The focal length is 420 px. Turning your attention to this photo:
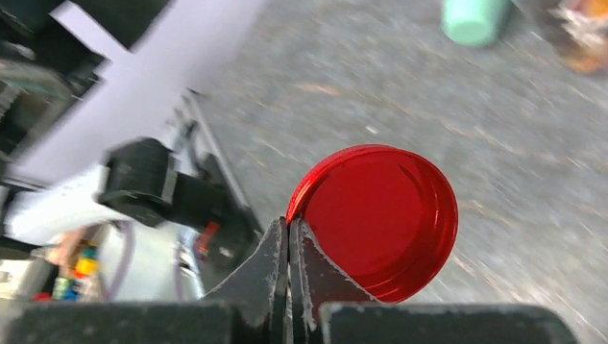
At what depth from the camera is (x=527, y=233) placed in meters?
0.259

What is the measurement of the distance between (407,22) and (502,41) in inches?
4.22

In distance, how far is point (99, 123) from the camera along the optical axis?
73.1 centimetres

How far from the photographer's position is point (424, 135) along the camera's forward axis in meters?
0.344

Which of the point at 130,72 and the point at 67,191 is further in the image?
the point at 130,72

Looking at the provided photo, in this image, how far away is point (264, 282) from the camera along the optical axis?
3.45 inches

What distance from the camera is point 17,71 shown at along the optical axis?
19.7cm

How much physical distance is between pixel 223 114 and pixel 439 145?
0.387 metres

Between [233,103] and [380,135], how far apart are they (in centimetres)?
30.5

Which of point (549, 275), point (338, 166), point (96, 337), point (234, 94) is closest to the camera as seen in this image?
point (96, 337)

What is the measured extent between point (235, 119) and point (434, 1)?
1.040 ft

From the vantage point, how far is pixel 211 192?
1.680ft

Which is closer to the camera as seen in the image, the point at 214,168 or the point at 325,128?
the point at 325,128

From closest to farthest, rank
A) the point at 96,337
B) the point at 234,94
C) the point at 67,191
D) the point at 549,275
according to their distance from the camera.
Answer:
1. the point at 96,337
2. the point at 549,275
3. the point at 67,191
4. the point at 234,94

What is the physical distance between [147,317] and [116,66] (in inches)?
29.59

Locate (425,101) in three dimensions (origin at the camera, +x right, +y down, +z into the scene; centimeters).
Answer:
(10.2, -6.0, 35.5)

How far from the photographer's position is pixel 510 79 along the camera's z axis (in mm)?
303

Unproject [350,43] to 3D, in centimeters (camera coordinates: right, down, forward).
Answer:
(5.0, -14.0, 45.8)

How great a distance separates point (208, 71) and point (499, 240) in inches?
24.70

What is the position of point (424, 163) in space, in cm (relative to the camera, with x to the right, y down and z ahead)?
(4.3, -0.3, 15.0)

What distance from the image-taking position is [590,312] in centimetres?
22.3

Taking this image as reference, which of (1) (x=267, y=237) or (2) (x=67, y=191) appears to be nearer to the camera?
(1) (x=267, y=237)

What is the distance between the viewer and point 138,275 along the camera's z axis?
0.652 metres
